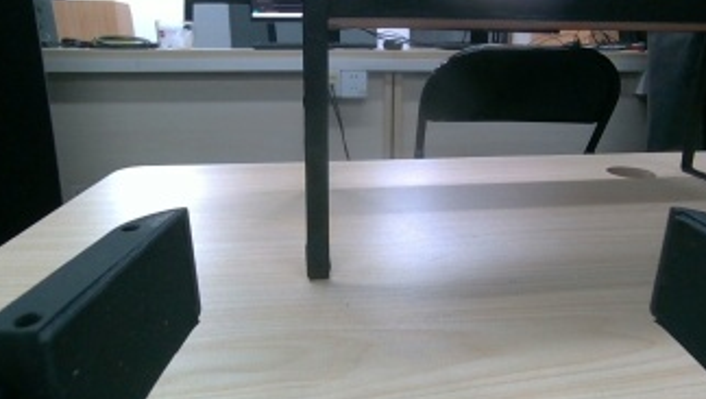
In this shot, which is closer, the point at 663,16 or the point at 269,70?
the point at 663,16

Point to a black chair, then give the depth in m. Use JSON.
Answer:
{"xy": [519, 94], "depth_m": 0.891}

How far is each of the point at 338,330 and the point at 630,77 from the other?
1.64m

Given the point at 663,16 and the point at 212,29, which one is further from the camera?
the point at 212,29

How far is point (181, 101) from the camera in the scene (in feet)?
4.82

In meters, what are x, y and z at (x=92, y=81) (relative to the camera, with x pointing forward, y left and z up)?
(1.430, 0.769, 0.349)

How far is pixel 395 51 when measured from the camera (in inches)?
58.87

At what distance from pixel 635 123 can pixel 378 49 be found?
2.947 ft

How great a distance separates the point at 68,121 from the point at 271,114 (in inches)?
23.67

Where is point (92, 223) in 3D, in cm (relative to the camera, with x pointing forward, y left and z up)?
(30.3, 16.2, -1.5)

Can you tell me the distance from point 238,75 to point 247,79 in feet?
0.09

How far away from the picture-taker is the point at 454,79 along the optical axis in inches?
33.90

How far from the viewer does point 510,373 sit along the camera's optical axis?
15.4cm

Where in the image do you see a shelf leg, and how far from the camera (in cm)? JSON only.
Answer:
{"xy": [317, 149], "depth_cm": 18.9}

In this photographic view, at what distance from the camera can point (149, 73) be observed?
1.44 metres

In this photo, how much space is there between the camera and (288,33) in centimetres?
222.7

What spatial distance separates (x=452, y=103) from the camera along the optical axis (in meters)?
0.88

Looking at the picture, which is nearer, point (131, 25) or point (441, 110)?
point (441, 110)

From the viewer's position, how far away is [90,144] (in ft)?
4.87
